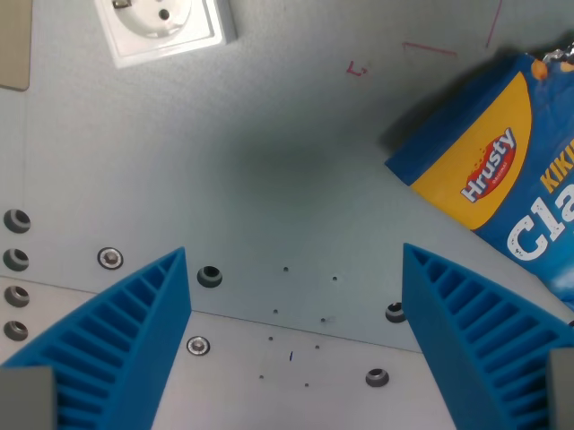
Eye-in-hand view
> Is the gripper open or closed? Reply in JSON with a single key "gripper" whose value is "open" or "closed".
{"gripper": "open"}
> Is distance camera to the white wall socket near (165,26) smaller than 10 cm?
No.
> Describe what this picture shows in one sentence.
A gripper with blue ridged fingers is held over a grey metal surface with holes in it, with a white power socket at the top left, part of a brown object in the corner and a blue and yellow snack packet on the right.
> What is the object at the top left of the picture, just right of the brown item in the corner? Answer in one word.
Socket
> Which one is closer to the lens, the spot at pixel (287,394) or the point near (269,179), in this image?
point near (269,179)
